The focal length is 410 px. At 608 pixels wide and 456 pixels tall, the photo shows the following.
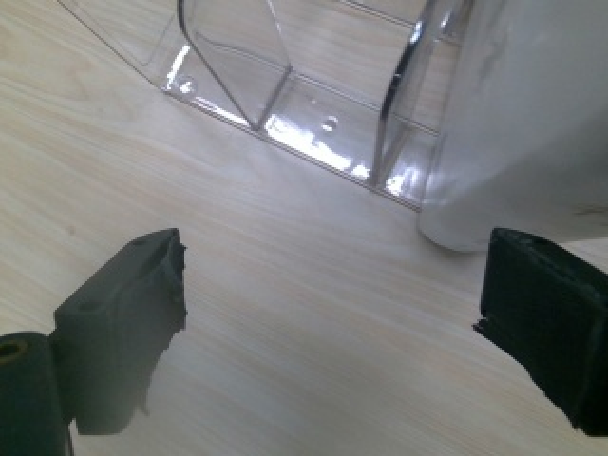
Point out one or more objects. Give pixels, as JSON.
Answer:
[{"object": "white carton", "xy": [578, 105]}, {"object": "clear divided organiser", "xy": [291, 86]}]

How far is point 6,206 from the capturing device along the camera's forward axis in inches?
11.31

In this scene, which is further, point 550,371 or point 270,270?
point 270,270

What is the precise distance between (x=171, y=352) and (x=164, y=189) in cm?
10.4

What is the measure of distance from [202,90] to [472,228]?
190mm

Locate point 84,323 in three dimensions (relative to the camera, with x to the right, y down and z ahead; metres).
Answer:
(-0.034, 0.015, 0.063)

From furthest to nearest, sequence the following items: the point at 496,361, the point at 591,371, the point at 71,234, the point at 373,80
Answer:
the point at 71,234
the point at 373,80
the point at 496,361
the point at 591,371

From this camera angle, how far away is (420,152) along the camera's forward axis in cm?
24.3

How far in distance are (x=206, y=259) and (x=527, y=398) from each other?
198 millimetres

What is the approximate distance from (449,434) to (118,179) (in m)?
0.255

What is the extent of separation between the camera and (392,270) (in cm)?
24.1

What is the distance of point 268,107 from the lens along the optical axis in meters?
0.261

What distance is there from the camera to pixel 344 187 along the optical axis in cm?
24.9

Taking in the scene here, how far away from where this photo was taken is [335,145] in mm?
252

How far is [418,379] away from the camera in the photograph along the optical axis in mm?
233

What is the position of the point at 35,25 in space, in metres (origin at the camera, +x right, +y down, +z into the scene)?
(-0.198, -0.149, 0.298)

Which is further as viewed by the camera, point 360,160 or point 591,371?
point 360,160

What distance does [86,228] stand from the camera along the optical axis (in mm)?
275
